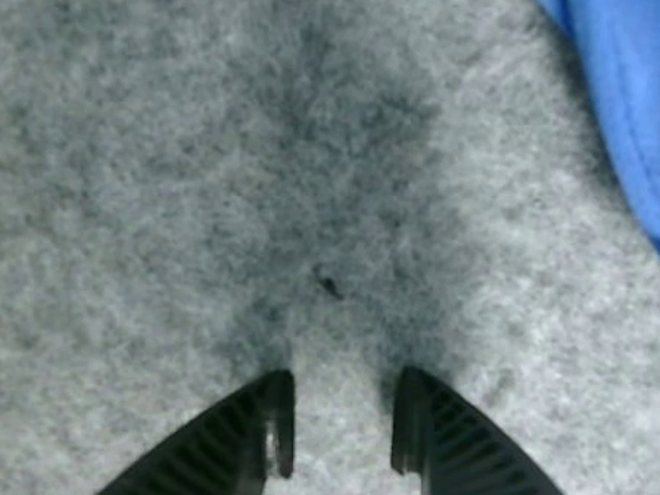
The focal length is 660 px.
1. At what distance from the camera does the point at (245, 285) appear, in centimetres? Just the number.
11.9
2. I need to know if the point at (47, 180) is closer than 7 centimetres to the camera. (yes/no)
No
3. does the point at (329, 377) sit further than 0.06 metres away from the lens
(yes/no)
Yes
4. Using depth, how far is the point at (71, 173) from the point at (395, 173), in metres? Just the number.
0.056
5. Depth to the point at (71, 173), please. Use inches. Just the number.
4.7
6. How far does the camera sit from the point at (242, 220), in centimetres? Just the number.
11.8
